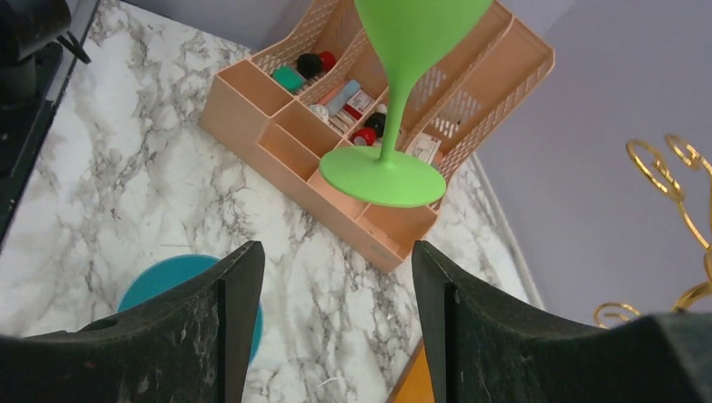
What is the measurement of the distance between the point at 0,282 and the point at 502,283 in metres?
0.645

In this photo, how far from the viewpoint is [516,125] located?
32.04 inches

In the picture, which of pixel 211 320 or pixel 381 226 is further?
pixel 381 226

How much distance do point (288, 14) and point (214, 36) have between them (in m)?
0.130

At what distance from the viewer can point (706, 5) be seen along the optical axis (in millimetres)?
554

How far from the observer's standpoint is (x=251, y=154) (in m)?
0.506

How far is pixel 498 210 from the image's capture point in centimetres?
78.8

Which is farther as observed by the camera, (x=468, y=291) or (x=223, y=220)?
(x=223, y=220)

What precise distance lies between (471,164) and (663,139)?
0.332m

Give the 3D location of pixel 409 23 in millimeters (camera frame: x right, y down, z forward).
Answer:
(23, -78, 170)

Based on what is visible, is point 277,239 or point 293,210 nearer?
point 277,239

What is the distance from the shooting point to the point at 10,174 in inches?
14.30

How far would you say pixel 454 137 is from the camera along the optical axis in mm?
720

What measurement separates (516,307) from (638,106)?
27.03 inches

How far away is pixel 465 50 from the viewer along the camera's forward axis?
62.6cm

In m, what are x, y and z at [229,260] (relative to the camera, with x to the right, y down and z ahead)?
(-0.039, 0.018, 0.119)

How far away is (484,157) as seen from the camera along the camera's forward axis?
876 millimetres

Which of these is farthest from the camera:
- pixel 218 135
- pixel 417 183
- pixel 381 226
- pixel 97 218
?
pixel 381 226

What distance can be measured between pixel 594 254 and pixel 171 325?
0.702 meters

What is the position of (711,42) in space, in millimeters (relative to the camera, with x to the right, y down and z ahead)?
(493, -222, 541)

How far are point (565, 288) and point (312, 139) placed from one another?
0.495m

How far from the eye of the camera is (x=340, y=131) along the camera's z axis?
662mm

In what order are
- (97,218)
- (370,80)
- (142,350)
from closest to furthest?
1. (142,350)
2. (97,218)
3. (370,80)
